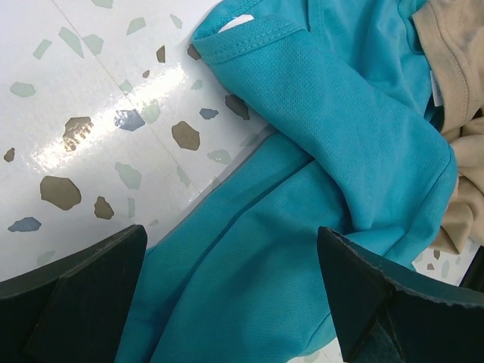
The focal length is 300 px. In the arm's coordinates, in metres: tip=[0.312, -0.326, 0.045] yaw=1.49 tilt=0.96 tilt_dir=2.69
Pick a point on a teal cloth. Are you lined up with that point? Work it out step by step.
Teal cloth: at (333, 71)
Going straight down, the gripper lands at: (210, 226)
Offset right in the picture ≈ 0.054 m
Offset up in the picture ≈ 0.087 m
Picture right, in the arm's axes = (cos(yaw), sin(yaw)) = (cos(1.49), sin(1.49)) = (0.081, 0.997)
Picture up, in the arm's axes = (-sin(yaw), cos(yaw)) = (-0.997, 0.081)
Move = offset right × picture right + offset up × picture up = 0.054 × (0.081, 0.997) + 0.087 × (-0.997, 0.081) = (-0.082, 0.061) m
Target = tip + move = (0.312, -0.326) + (-0.082, 0.061) = (0.230, -0.265) m
Length of the move = √((-0.082)² + 0.061²) = 0.102 m
Lined up (within 0.02 m)? 0.102 ≥ 0.02, so no
